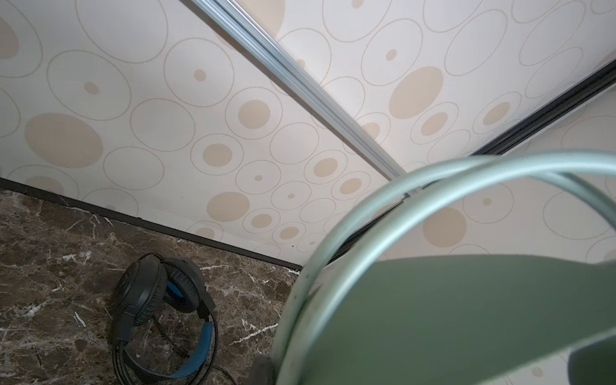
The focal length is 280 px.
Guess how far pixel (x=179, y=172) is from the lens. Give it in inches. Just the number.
21.7
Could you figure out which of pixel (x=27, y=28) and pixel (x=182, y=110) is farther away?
pixel (x=182, y=110)
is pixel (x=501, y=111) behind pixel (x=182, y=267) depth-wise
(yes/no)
Yes
